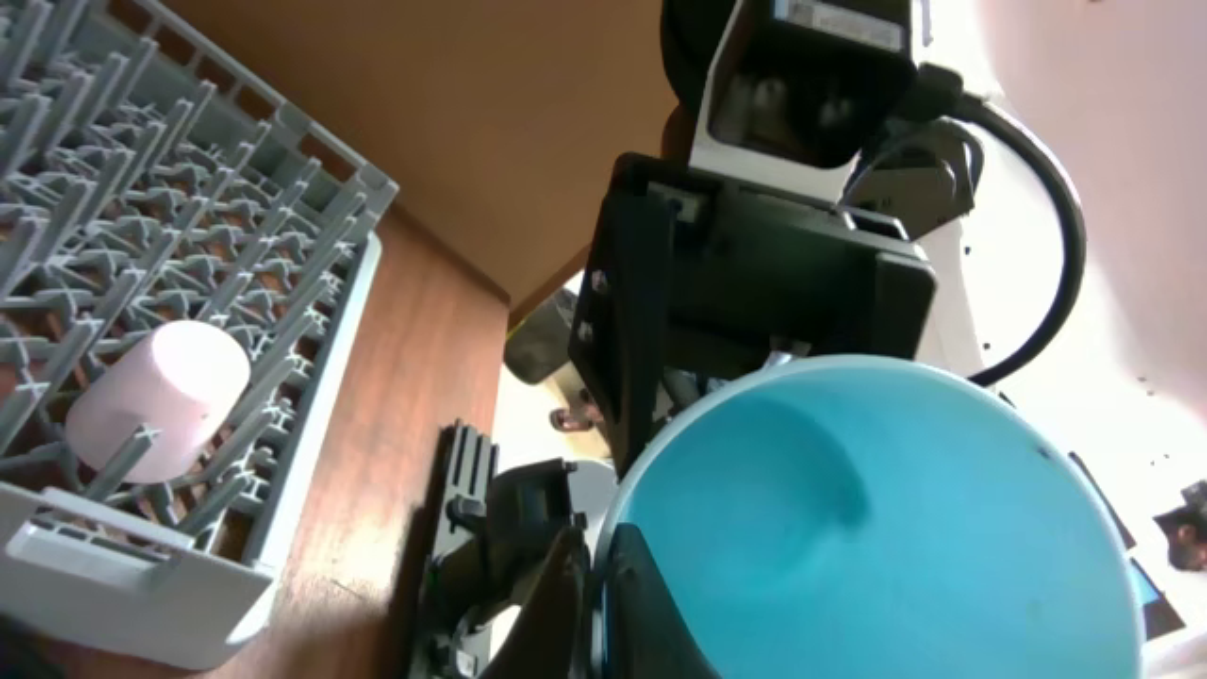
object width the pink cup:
7.2 cm
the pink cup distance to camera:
34.0 cm
